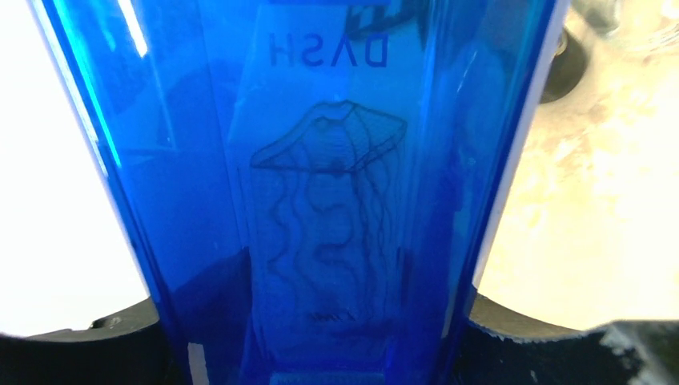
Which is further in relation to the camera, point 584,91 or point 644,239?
point 584,91

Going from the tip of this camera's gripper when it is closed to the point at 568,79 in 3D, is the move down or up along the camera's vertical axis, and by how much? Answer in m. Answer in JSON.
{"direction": "up", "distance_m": 0.140}

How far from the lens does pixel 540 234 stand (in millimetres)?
359

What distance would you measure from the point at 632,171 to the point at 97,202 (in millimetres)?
688

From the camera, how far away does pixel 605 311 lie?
1.006 feet

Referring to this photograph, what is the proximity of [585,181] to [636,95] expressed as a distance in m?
0.086

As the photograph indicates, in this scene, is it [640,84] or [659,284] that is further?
[640,84]

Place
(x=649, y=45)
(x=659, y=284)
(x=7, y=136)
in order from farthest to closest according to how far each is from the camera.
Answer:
(x=7, y=136) → (x=649, y=45) → (x=659, y=284)

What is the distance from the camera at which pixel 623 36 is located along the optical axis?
1.056 feet

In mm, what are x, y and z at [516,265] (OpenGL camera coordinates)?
(188, -76, -376)

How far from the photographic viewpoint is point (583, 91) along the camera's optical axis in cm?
34.4

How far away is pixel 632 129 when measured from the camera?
308 millimetres

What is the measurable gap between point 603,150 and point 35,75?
2.363 ft

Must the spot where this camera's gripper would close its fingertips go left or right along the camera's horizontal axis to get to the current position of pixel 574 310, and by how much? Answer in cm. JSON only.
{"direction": "right", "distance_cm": 22.8}

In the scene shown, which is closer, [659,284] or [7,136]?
[659,284]

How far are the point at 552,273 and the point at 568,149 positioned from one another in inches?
4.98

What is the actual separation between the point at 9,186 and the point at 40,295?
16.4cm

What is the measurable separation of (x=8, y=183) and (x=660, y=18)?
785 mm

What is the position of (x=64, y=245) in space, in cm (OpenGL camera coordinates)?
(-42.5, -7.5, -51.5)

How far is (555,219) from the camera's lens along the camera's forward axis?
35.0cm

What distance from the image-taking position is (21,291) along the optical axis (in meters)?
0.490

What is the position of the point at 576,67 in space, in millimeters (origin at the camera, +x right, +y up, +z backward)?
(227, 125, -333)

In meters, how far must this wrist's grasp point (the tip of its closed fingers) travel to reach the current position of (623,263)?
0.299

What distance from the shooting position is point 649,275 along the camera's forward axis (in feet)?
0.937

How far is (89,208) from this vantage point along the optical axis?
1.742 feet

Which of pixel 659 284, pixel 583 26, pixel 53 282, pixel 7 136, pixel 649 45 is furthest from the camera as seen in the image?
pixel 53 282

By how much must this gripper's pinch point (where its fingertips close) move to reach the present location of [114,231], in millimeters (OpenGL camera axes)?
(-364, -34, -403)
